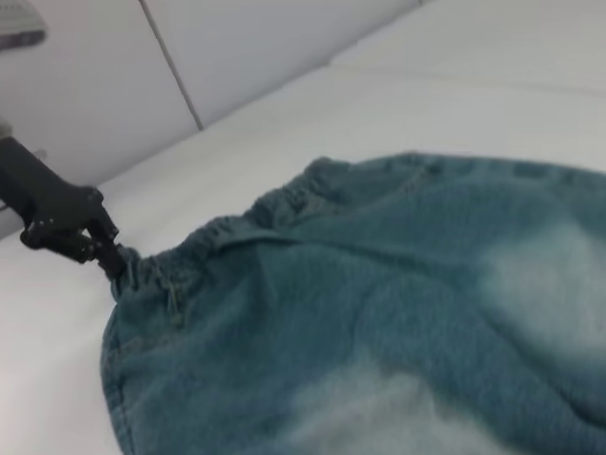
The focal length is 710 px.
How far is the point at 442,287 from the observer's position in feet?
1.295

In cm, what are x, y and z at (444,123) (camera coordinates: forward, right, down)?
(66.1, 13.1, -9.5)

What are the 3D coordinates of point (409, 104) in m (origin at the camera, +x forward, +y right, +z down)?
(0.734, 0.109, -0.125)

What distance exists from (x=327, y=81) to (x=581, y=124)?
0.404 metres

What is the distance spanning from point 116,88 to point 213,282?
16.65 inches

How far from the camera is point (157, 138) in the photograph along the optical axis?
0.920 m

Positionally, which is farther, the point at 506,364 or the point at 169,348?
the point at 169,348

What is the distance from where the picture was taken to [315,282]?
1.565ft

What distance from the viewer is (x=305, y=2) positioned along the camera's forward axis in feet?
3.153

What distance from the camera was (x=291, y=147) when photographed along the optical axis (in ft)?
2.482

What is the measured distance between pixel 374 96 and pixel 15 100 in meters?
0.413

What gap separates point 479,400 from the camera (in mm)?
340

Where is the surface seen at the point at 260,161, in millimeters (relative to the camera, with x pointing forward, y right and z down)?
(755, -45, -70)

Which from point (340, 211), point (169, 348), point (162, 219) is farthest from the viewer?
point (162, 219)

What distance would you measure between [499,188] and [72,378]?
34.1 cm

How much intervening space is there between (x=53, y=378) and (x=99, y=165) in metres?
0.415

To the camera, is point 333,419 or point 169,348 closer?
point 333,419

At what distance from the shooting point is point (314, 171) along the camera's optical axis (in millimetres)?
647

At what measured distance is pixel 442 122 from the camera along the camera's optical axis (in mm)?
666

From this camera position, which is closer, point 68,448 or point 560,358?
point 560,358

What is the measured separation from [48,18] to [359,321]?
1.924 feet

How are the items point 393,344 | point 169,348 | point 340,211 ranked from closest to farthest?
point 393,344
point 169,348
point 340,211

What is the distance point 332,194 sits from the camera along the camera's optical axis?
0.607m
